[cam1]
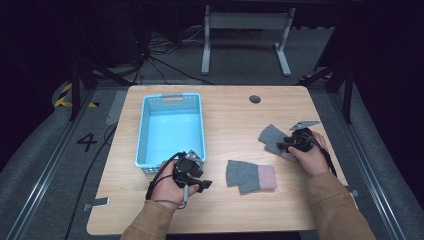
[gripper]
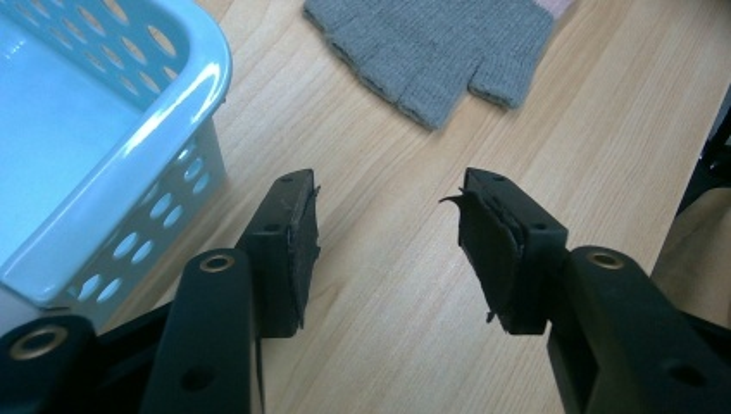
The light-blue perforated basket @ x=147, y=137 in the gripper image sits 7.5 centimetres from the camera.
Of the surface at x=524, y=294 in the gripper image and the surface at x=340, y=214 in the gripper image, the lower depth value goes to the surface at x=524, y=294 in the gripper image.
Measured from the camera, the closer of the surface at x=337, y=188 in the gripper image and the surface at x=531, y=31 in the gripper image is the surface at x=337, y=188 in the gripper image.
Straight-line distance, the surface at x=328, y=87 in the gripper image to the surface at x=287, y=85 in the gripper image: 2.0 centimetres.
